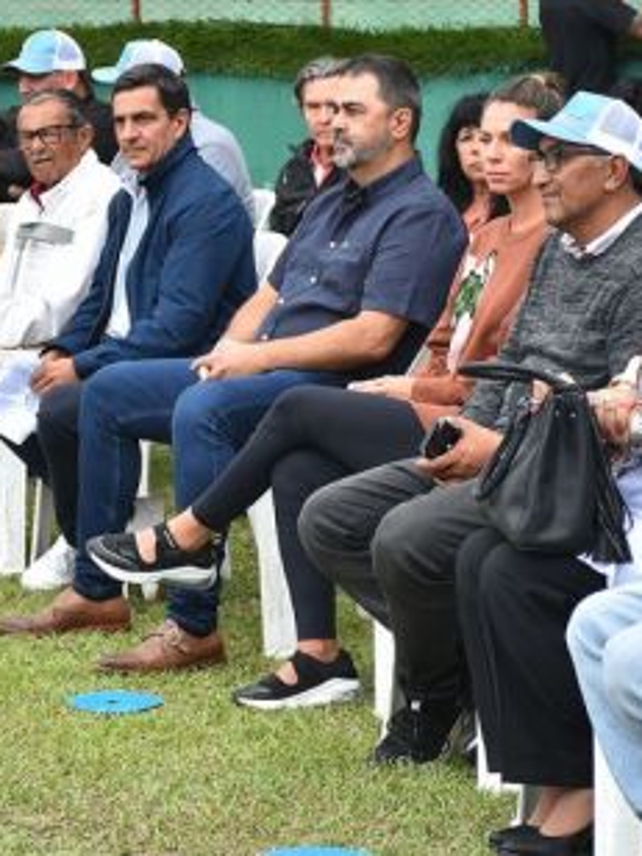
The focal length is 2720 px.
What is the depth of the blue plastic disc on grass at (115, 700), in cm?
592.2
